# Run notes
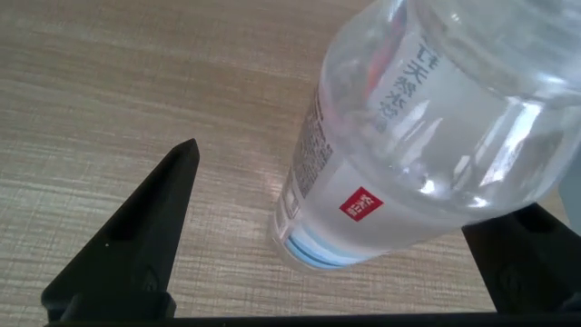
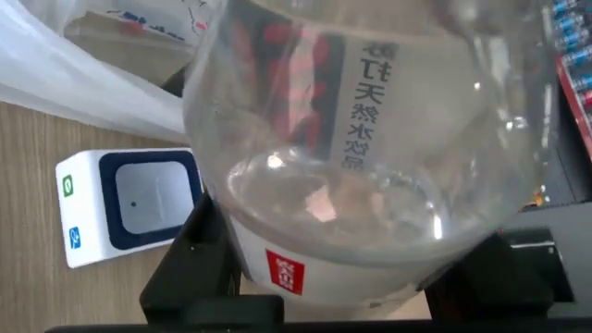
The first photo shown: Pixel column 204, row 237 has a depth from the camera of 19.1 centimeters.
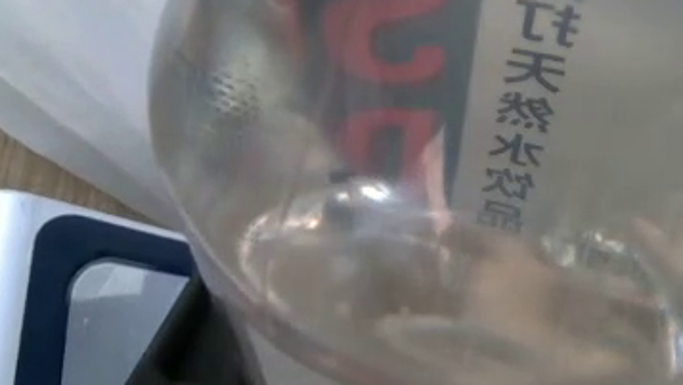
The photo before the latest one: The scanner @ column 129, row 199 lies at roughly 26.9 centimeters from the camera.
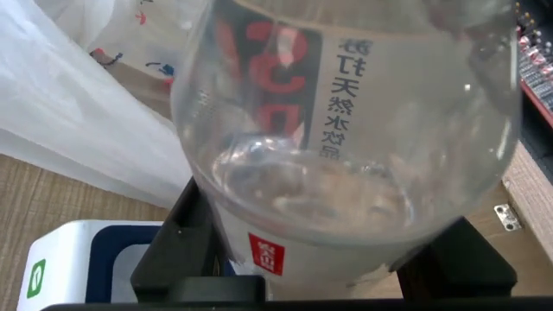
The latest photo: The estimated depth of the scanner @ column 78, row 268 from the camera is 14.3 centimeters.
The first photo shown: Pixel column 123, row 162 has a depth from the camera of 19.8 centimeters.
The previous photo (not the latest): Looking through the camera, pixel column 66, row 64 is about 19.4 centimeters away.
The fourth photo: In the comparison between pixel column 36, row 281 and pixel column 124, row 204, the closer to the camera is pixel column 36, row 281.
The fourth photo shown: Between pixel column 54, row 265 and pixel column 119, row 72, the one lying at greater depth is pixel column 119, row 72.
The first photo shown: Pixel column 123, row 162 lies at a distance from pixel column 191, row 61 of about 9.7 centimeters.
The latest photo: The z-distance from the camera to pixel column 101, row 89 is 14.5 centimeters.
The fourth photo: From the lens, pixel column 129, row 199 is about 22.6 centimeters away.
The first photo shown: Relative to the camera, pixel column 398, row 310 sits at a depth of 19.8 centimeters.
